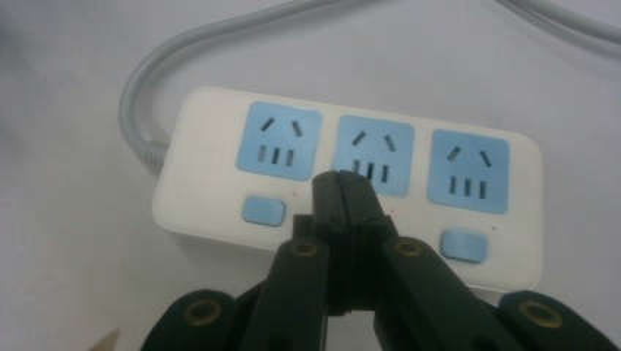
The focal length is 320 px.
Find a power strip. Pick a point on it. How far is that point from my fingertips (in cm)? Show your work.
Where the fingertips would meet: pixel (335, 193), depth: about 11.2 cm
Power strip: pixel (453, 173), depth: about 13.7 cm
Forward = object depth - fingertip depth = 13.7 - 11.2 = 2.5 cm
Right of the fingertips: about 5.3 cm
Down from the fingertips: about -0.7 cm
Total distance = sqrt(forward^2 + right^2 + down^2) = sqrt(2.5^2 + 5.3^2 + (-0.7)^2) = 5.9 cm
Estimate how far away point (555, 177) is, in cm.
16.6
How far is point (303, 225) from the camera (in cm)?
8.7
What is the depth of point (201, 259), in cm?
16.1
